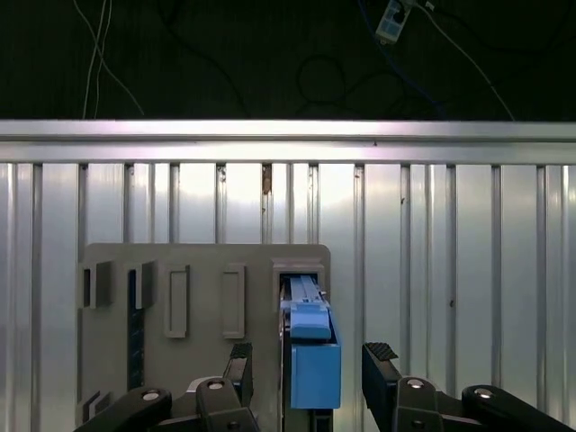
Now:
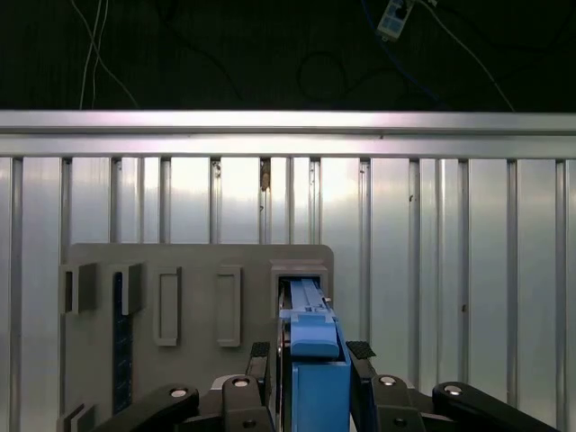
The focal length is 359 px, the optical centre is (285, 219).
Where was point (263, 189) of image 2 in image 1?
[265, 193]
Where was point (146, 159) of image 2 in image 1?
[156, 165]
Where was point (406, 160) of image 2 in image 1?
[398, 166]
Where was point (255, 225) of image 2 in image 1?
[257, 226]
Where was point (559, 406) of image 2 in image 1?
[539, 393]
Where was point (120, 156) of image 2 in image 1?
[132, 162]
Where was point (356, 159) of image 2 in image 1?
[352, 165]
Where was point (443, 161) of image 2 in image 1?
[432, 167]
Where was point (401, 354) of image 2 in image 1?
[394, 345]
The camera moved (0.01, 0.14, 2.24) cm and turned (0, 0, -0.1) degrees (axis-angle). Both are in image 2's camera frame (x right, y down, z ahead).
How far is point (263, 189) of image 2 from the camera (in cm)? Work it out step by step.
In image 1: (265, 193)
Lens distortion: small
With the camera's turn undone = (265, 193) rotated by (0, 0, 0.1) degrees = (265, 193)
Shift in y = 193 - 189 = 4 px, too small to triangulate
Depth by eye ≈ 28.8 cm
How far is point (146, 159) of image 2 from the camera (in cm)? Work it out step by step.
In image 1: (156, 165)
Lens distortion: small
With the camera's turn undone = (156, 165) rotated by (0, 0, 0.1) degrees = (156, 165)
Shift in x = 156 - 146 = 10 px
Pixels from centre = 156 - 285 = -129 px
Depth = (focal length · move right - pixels from centre · move ahead) / shift = (359 · 0.01 - (-129) · 2.24) / 10 = (3.59 - (-288.96)) / 10 = 292.55 / 10 = 29.3 cm
